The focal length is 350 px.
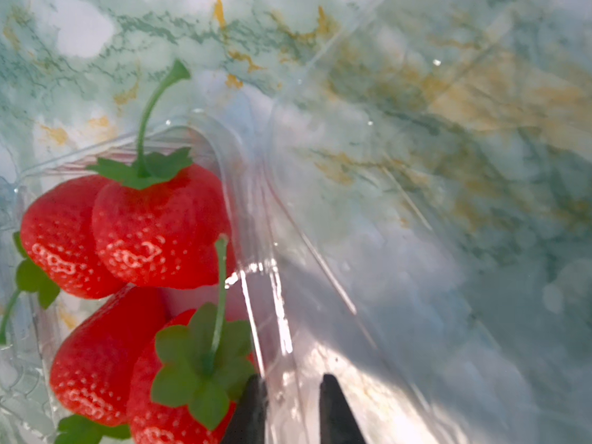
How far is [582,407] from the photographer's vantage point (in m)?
0.087

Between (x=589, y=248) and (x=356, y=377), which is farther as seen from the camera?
(x=356, y=377)

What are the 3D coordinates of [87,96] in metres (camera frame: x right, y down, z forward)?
(-0.086, -0.049, 0.139)

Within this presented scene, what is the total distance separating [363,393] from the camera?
0.355ft

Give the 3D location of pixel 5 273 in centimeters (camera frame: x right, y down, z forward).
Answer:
(-15.5, 2.5, 18.3)

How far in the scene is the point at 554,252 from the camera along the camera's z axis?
0.083m

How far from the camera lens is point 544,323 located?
0.087 meters

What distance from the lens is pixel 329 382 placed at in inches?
3.67

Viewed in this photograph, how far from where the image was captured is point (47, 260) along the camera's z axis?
0.105 m

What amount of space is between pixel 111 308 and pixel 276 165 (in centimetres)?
7.2

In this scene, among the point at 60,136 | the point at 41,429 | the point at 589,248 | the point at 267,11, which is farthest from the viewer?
the point at 41,429

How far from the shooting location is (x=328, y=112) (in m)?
0.099

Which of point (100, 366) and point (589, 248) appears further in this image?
point (100, 366)

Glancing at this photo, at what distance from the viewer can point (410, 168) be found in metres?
0.093

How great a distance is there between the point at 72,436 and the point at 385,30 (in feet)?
0.477

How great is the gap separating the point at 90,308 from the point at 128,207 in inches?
3.50

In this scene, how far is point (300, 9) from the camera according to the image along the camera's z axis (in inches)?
3.85

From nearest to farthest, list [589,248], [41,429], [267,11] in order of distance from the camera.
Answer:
[589,248] → [267,11] → [41,429]

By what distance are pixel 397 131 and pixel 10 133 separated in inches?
7.29

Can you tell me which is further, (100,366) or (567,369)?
(100,366)

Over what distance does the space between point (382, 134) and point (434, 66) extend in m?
0.019

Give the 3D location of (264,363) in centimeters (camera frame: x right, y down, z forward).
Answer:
(-1.1, 4.3, 11.9)

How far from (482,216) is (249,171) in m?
0.066
